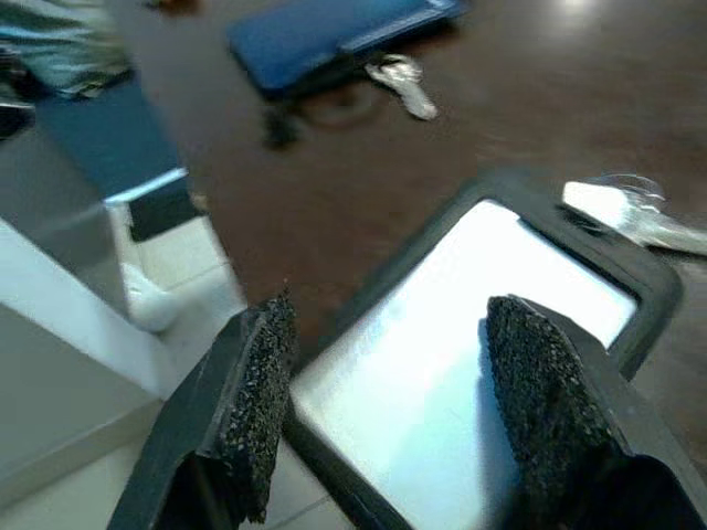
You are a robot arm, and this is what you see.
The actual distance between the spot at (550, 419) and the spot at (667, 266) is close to 7 centimetres.
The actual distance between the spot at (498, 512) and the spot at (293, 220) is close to 11 centimetres.
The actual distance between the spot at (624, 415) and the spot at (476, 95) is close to 15 centimetres.
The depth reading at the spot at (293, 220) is 16 centimetres.
